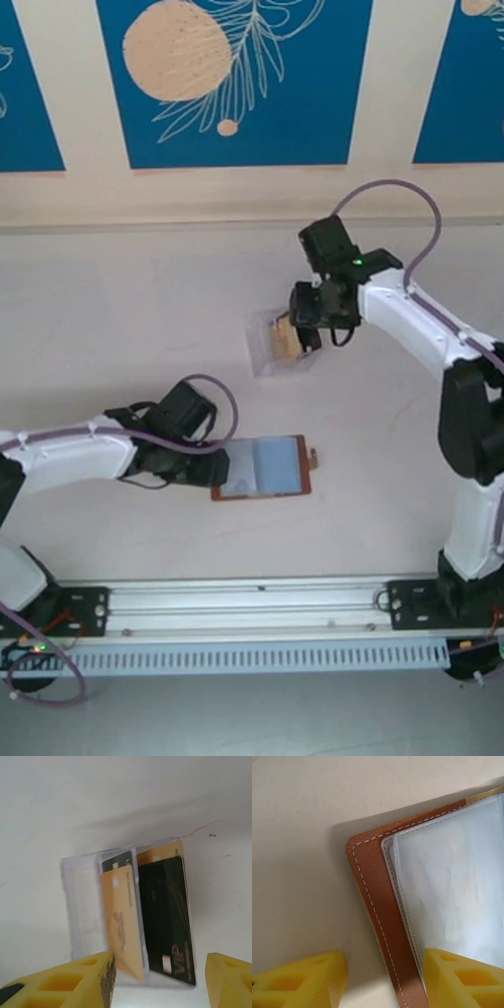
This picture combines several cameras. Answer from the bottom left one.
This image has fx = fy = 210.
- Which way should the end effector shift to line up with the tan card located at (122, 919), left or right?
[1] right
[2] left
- [2]
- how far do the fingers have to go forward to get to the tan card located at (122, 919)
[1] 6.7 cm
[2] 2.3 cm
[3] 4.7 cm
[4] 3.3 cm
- [1]
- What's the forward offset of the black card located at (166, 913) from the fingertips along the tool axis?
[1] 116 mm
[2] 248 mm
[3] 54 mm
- [3]
